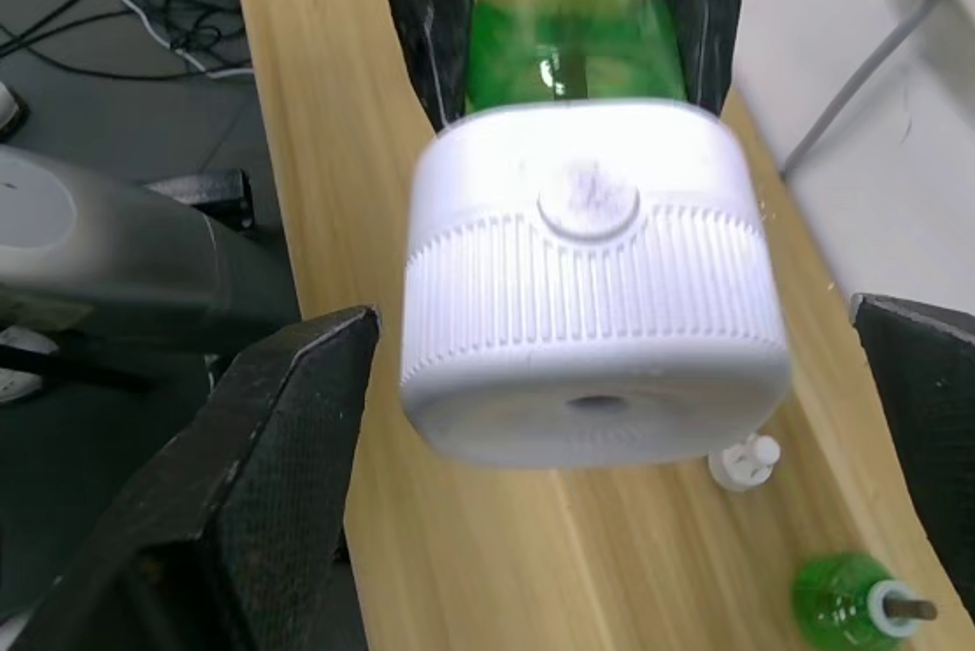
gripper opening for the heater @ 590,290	5 centimeters.
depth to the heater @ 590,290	8 centimeters.
